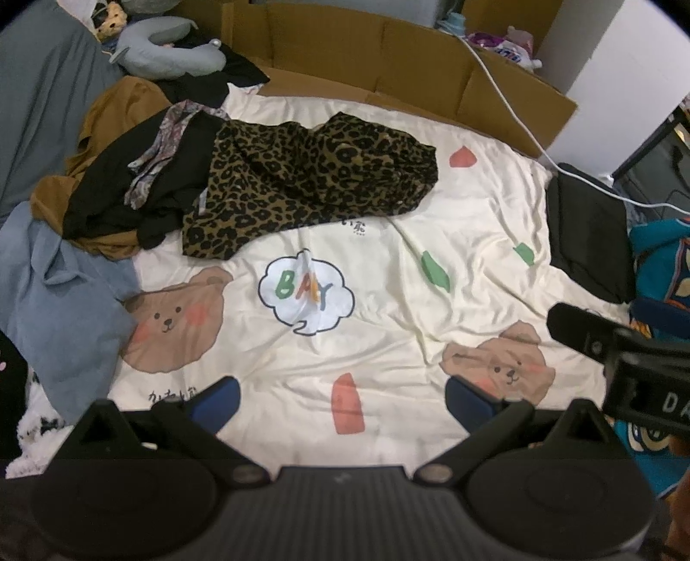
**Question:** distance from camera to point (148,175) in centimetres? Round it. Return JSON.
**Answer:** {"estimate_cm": 44}

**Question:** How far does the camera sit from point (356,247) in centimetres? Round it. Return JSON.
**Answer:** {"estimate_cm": 52}

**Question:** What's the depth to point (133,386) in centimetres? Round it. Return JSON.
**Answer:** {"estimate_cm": 43}

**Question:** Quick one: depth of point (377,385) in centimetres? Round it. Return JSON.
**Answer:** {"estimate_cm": 45}

